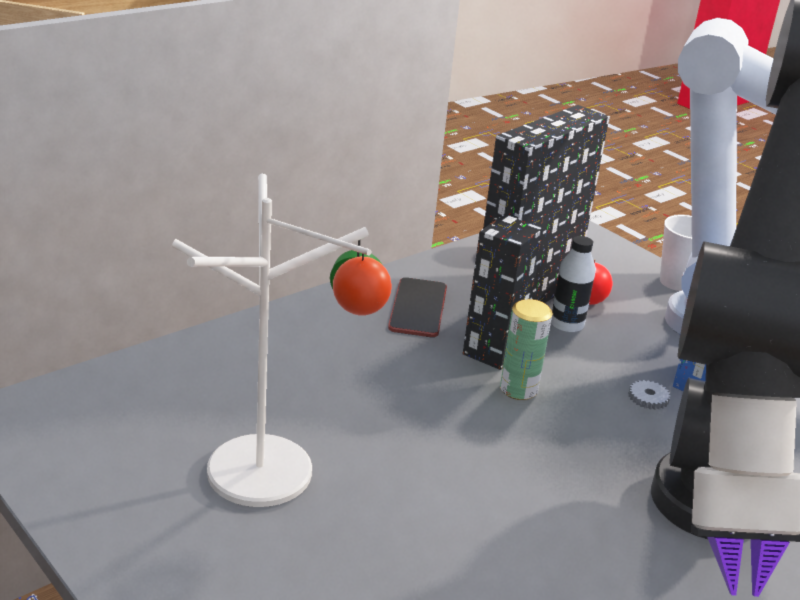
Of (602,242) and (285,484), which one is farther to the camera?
(602,242)

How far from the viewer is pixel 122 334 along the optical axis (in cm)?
195.6

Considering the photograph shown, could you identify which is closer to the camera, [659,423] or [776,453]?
[776,453]

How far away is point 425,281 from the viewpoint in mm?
1738

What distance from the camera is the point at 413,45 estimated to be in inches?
82.63

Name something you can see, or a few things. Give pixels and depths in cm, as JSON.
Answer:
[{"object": "can", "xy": [525, 349], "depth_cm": 144.9}, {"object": "ball", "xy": [362, 286], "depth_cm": 102.9}]

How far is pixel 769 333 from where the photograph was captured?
0.902 m

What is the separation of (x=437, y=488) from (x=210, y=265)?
1.417 ft

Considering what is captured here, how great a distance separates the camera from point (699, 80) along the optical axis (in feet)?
4.907

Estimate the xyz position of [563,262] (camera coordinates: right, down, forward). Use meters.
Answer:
(0.243, -0.056, 1.627)

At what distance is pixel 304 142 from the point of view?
203.0 cm

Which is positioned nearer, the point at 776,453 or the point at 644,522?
the point at 776,453

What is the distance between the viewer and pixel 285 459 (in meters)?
1.323

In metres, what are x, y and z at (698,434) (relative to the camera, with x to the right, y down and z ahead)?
(0.339, 0.153, 1.241)

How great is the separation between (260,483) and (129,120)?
75.5 centimetres

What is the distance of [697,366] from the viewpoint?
1518 millimetres

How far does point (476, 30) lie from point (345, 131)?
8.386ft

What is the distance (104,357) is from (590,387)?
26.60 inches
